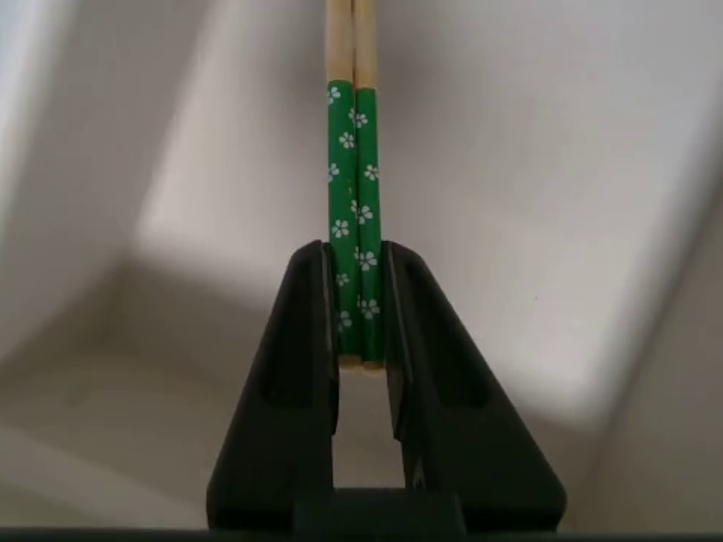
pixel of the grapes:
not in the image
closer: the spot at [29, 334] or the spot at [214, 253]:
the spot at [29, 334]
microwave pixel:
not in the image
